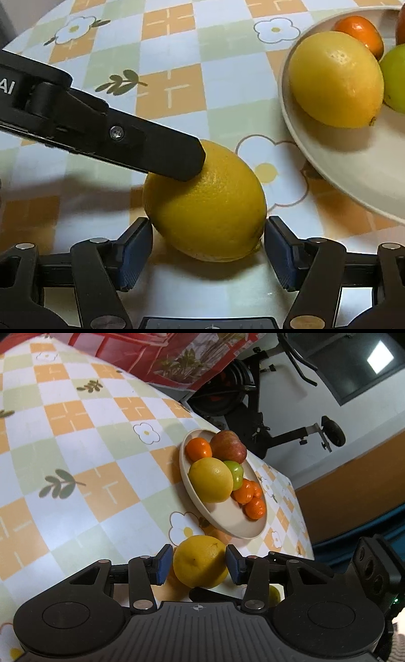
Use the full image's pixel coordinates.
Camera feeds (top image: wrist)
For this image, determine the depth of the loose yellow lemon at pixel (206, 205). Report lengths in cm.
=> 12.8 cm
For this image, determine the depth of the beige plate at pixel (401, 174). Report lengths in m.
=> 0.175 m
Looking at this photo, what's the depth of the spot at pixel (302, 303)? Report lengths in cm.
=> 6.7 cm
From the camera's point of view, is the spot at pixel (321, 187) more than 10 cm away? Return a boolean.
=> true
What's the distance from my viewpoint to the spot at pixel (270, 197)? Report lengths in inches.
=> 7.6 in
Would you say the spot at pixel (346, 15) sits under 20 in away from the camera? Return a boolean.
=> true
